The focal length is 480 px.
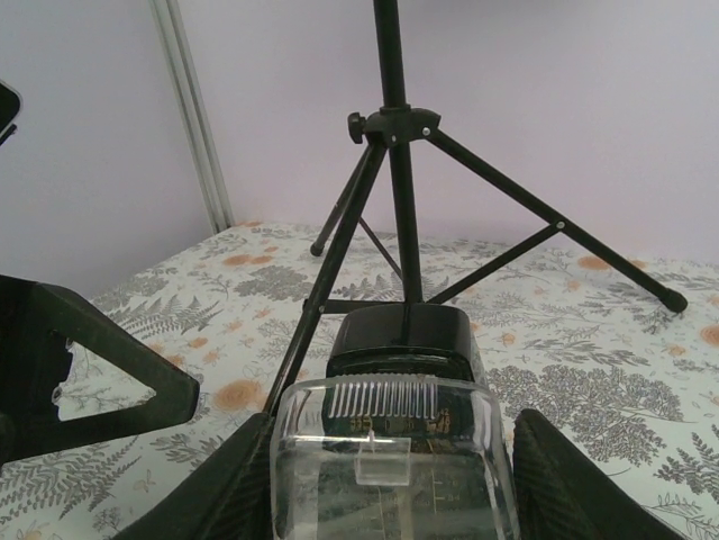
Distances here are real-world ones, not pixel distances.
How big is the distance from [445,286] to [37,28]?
60.7 centimetres

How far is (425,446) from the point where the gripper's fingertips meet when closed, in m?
0.024

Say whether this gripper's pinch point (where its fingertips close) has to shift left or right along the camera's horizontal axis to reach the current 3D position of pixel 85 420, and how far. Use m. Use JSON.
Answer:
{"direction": "left", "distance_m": 0.107}

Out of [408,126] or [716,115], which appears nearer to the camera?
[408,126]

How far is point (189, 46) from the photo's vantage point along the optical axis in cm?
79.5

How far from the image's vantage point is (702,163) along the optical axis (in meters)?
0.495

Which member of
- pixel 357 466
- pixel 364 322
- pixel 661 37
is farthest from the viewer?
pixel 661 37

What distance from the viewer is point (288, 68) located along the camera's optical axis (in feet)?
2.355

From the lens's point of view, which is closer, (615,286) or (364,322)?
(364,322)

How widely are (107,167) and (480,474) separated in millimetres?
787

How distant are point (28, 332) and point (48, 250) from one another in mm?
572

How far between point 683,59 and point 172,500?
0.587 metres

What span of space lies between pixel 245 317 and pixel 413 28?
40.7cm

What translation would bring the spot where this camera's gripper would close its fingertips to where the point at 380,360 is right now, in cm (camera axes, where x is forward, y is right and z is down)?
(2.9, -0.3, -1.2)

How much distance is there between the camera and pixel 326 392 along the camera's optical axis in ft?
0.258

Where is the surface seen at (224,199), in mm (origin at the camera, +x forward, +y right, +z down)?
(901, -246, -128)

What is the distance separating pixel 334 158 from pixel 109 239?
0.358 metres

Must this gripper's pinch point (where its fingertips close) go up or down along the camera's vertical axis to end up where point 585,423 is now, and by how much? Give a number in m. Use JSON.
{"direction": "down", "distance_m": 0.080}

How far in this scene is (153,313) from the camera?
60.9 centimetres

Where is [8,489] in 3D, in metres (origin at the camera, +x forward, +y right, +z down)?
(0.374, -0.262, 0.165)

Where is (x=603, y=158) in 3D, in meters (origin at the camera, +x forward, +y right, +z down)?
(0.544, 0.286, -0.130)

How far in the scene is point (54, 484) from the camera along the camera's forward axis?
1.219 feet

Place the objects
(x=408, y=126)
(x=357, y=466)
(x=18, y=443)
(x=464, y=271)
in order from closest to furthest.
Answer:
(x=357, y=466)
(x=18, y=443)
(x=408, y=126)
(x=464, y=271)

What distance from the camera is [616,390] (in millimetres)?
372

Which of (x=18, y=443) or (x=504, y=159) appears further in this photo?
(x=504, y=159)

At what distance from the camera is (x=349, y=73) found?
670 mm

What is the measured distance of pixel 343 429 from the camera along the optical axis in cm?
7.5
